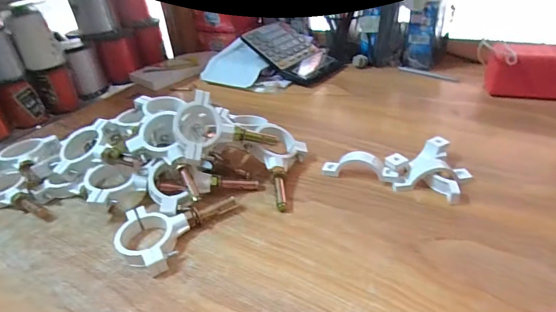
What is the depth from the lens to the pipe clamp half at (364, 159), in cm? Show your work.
Edges: (321, 169), (403, 178)
Physical size parallel to the image plane ≈ 9.8 cm
Size in pixels = sqrt((403 - 321)^2 + (178 - 169)^2) = 82 px
Focal length ≈ 360 px
Distance = focal length * physical size / size in pixels = 360 * 9.8 / 82 = 43.0 cm
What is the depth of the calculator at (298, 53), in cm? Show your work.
Edges: (240, 36), (343, 65)
Physical size parallel to the image plane ≈ 22.4 cm
Size in pixels = sqrt((343 - 240)^2 + (65 - 36)^2) = 107 px
Distance = focal length * physical size / size in pixels = 360 * 22.4 / 107 = 75.4 cm
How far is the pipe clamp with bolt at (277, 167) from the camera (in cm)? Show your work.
Edges: (303, 142), (278, 210)
Physical size parallel to the image plane ≈ 8.9 cm
Size in pixels = sqrt((303 - 278)^2 + (210 - 142)^2) = 72 px
Distance = focal length * physical size / size in pixels = 360 * 8.9 / 72 = 44.5 cm
